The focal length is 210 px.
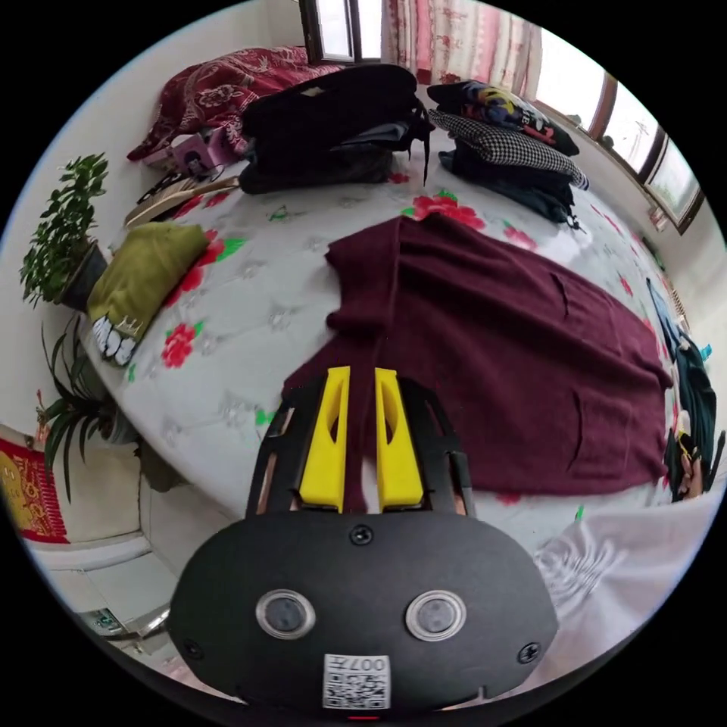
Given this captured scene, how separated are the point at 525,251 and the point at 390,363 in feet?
1.20

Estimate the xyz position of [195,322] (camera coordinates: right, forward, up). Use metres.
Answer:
(-0.287, 0.285, 0.078)

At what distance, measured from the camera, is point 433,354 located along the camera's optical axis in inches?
10.07

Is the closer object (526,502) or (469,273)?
(526,502)

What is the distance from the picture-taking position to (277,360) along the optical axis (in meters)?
0.26

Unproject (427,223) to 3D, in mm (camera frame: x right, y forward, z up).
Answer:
(106, 314, 254)

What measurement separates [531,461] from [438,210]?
0.47 m

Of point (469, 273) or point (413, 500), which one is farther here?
point (469, 273)

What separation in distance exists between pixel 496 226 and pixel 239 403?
57.6 centimetres

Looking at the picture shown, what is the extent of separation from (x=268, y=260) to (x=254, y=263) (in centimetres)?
2.8

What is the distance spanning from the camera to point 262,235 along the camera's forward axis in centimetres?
33.9

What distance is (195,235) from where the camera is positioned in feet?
0.95

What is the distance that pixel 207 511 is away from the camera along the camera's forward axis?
19.6 cm

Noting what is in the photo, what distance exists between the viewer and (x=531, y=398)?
0.764ft

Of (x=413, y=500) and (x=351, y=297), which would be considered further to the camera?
(x=351, y=297)

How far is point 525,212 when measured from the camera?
0.38m

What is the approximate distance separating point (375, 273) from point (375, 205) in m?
0.22

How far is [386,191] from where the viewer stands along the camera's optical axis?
1.242ft

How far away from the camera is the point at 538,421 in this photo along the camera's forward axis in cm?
22.3

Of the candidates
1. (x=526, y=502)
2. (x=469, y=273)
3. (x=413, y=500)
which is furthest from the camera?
(x=469, y=273)

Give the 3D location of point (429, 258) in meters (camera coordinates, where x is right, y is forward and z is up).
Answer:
(0.094, 0.291, 0.167)

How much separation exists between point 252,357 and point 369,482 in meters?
0.22

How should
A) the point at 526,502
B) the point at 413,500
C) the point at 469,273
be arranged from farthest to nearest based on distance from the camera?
1. the point at 469,273
2. the point at 526,502
3. the point at 413,500
